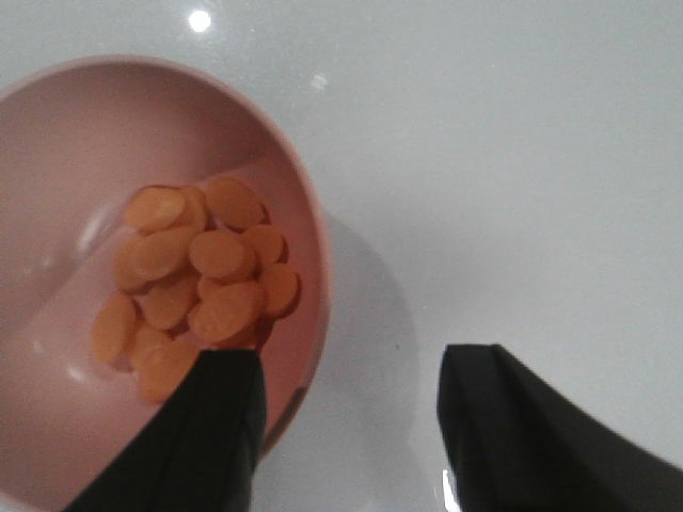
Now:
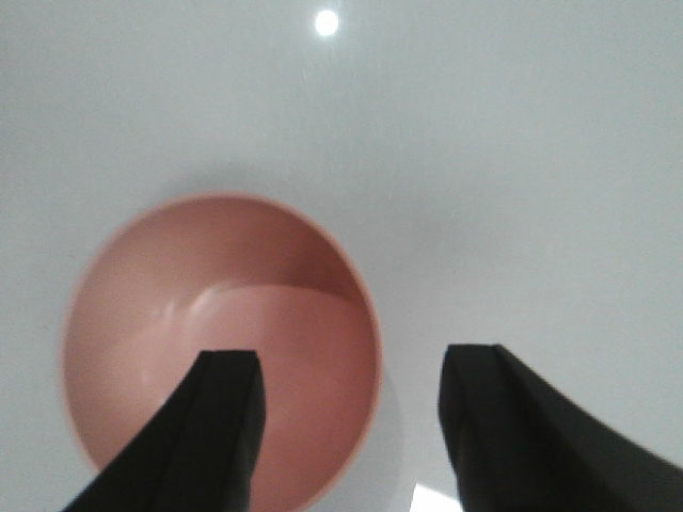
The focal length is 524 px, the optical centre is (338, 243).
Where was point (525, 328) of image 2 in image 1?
[351, 136]
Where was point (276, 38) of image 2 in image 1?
out of view
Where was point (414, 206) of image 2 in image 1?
[178, 55]
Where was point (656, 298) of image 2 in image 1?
[476, 40]
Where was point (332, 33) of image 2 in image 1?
out of view
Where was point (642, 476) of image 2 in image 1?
on the gripper
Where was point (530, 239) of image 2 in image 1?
[319, 37]
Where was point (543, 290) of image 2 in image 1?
[354, 86]
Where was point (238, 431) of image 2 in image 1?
on the gripper
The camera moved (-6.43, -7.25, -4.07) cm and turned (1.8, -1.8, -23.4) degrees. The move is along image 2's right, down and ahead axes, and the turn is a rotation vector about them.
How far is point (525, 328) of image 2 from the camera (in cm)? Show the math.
In image 1: (351, 136)
Lens distortion: small
With the camera's turn undone = (351, 136) rotated by (-1.8, 1.8, 23.4) degrees = (405, 170)
Shift in y = 170 − 328 = -158 px
Pixels from centre = 170 − 243 = -73 px
Depth = (focal length × move down − pixels from centre × move ahead) ÷ shift = (524 × (-7.25) − (-73) × (-4.07)) ÷ (-158) = (-3799 − 297.11) ÷ (-158) = -4096.11 ÷ (-158) = 25.9 cm
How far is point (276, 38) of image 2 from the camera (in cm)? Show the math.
In image 1: out of view, so can't triangulate
Depth ≈ 28.8 cm
